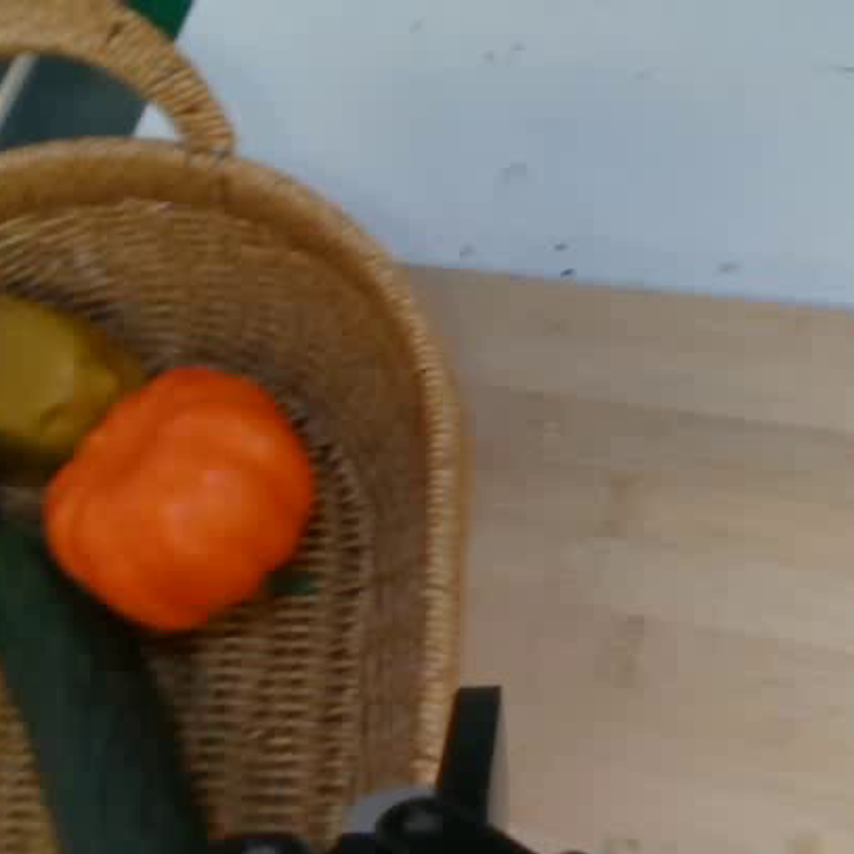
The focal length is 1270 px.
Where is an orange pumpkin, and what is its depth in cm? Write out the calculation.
Pixel: (181, 498)
Endpoints: (99, 597), (273, 401)
Apparent size = √((273 − 99)² + (597 − 401)²) = 262 px
Actual size ≈ 7.7 cm
Depth = focal length × actual size ÷ apparent size = 1270 × 7.7 ÷ 262 = 37.3 cm
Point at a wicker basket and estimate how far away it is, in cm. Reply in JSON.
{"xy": [313, 697], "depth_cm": 40.0}
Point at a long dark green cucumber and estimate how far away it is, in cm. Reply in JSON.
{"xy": [78, 680], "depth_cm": 36.6}
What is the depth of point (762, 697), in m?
0.39
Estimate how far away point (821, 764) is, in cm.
37.5
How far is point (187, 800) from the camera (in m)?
0.35
